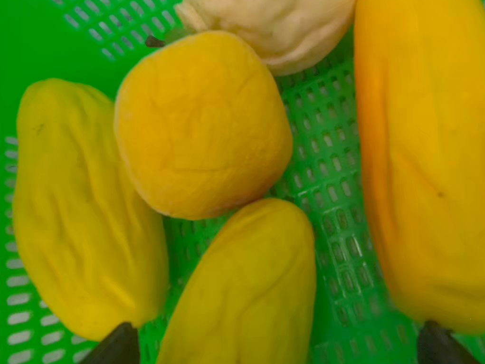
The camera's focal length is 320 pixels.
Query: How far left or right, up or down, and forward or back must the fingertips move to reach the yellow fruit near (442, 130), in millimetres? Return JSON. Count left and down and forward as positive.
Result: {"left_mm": -50, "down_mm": -51, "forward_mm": 26}
